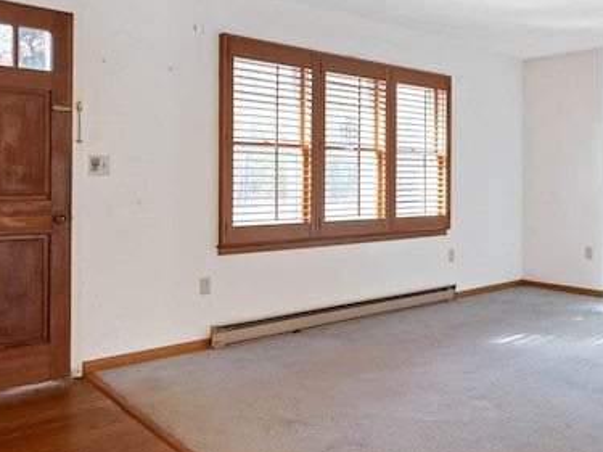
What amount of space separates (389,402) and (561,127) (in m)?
4.08

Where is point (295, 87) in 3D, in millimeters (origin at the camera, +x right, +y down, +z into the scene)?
(-40, -998, 4485)

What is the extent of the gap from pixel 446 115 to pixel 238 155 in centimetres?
225

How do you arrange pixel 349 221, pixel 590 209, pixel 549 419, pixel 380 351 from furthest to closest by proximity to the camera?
pixel 590 209, pixel 349 221, pixel 380 351, pixel 549 419

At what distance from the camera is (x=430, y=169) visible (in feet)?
17.9

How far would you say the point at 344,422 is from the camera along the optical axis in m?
2.86

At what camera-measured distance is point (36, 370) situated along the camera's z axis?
355cm

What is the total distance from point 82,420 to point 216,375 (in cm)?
81

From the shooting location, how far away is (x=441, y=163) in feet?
18.2

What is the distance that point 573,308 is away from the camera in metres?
5.25

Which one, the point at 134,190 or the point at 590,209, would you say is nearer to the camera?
the point at 134,190

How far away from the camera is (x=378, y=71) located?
197 inches

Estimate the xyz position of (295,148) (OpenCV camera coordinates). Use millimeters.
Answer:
(-40, -556, 4478)

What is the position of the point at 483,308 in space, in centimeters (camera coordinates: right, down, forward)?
(160, 72, 532)

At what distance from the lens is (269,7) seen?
14.4 ft

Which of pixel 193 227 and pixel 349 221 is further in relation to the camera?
pixel 349 221

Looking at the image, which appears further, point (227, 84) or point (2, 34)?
point (227, 84)

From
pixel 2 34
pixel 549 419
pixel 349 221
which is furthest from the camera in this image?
pixel 349 221

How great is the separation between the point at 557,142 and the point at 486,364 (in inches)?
128

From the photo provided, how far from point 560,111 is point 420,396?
401cm

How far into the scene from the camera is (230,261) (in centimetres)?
426

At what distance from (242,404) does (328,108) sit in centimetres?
242

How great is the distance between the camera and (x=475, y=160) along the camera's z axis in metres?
5.85
